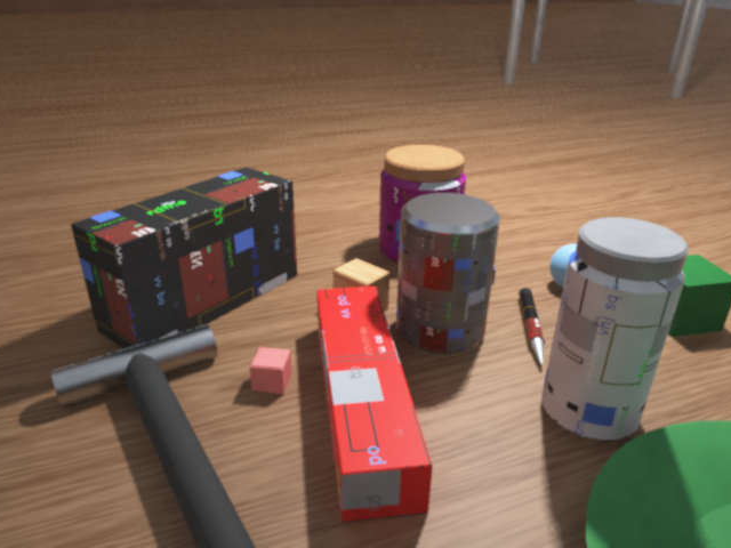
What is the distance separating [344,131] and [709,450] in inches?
32.15

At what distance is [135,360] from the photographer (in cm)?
40.7

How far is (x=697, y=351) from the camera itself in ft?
1.538

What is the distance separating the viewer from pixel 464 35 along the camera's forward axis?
7.720 ft

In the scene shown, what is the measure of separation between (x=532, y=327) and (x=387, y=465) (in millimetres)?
216

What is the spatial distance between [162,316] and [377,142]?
0.620 meters

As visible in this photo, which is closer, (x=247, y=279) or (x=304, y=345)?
(x=304, y=345)

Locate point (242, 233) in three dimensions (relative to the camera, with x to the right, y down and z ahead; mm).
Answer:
(-104, -34, 494)

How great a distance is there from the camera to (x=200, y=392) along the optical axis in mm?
417

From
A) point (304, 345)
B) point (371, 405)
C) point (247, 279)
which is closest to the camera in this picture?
point (371, 405)

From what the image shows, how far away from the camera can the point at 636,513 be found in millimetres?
315

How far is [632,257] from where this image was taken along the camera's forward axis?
317 millimetres

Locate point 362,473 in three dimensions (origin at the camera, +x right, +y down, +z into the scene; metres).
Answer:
(-0.002, 0.104, 0.305)

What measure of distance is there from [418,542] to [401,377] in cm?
9.9

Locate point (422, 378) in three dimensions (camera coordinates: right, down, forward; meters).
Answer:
(0.042, 0.078, 0.434)

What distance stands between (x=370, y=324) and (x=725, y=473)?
9.35 inches

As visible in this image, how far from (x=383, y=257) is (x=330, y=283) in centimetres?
7.7

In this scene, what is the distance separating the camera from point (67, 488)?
13.39 inches

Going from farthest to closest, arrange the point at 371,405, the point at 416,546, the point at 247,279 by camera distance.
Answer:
the point at 247,279 > the point at 371,405 > the point at 416,546

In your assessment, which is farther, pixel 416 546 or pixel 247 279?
pixel 247 279

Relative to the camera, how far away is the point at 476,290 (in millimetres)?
435

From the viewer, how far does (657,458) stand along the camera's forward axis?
1.136 feet

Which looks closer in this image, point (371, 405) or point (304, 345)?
point (371, 405)
